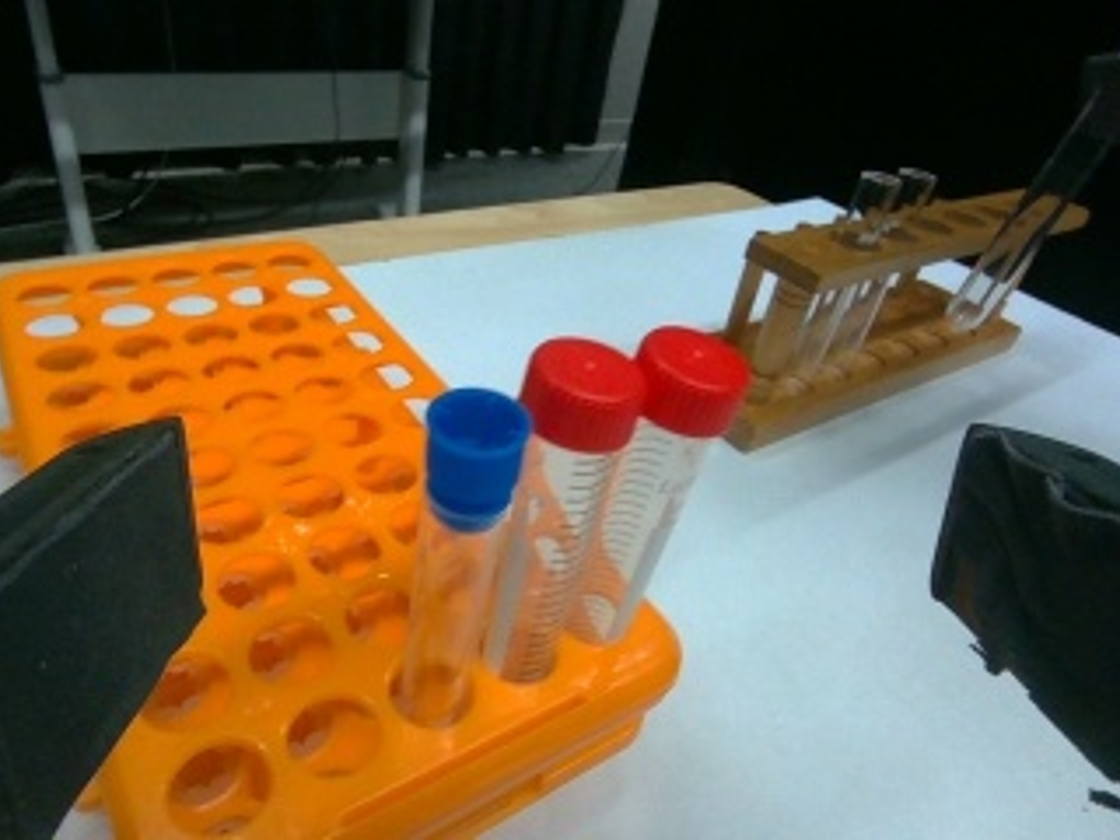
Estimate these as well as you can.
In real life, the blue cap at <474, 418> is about 2.2 centimetres long.
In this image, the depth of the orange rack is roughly 26.8 centimetres.
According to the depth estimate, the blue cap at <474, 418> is 11.9 centimetres from the camera.
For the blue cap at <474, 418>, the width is 1.4 centimetres.
